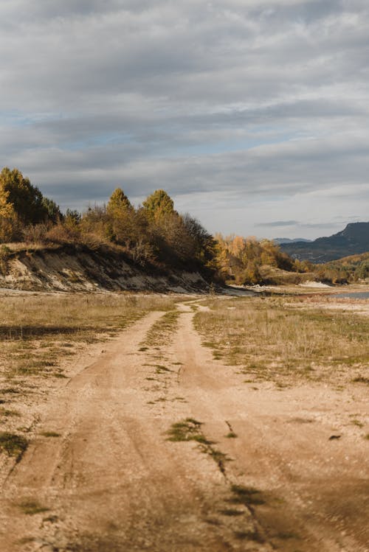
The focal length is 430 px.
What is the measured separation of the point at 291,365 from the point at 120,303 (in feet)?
98.9

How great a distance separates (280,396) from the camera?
10633mm

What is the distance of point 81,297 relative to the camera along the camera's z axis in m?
47.5

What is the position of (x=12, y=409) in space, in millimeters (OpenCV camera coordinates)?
(-3657, 2835, 9203)

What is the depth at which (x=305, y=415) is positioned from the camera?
9070 millimetres

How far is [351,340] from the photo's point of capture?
20312 millimetres

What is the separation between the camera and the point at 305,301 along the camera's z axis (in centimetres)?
6131

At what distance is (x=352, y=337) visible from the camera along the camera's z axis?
68.5ft

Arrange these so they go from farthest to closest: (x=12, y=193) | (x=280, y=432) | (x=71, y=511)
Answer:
(x=12, y=193)
(x=280, y=432)
(x=71, y=511)

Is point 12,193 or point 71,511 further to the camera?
point 12,193

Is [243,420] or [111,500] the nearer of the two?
[111,500]

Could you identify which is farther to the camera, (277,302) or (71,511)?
(277,302)

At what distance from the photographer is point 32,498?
18.2 ft

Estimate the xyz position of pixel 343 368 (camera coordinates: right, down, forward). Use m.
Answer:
(5.19, 3.01, 14.14)

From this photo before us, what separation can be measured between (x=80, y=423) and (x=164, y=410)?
6.12 ft

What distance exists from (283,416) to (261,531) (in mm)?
4426

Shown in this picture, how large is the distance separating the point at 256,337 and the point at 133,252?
2266 inches

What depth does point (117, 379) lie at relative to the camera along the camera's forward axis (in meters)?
12.3

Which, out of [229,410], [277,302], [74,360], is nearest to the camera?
[229,410]

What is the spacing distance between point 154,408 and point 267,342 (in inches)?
441

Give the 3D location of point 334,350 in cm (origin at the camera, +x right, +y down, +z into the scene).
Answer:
(603, 299, 1742)

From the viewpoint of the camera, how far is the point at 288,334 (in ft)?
72.6

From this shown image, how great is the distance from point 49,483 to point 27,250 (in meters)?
55.2
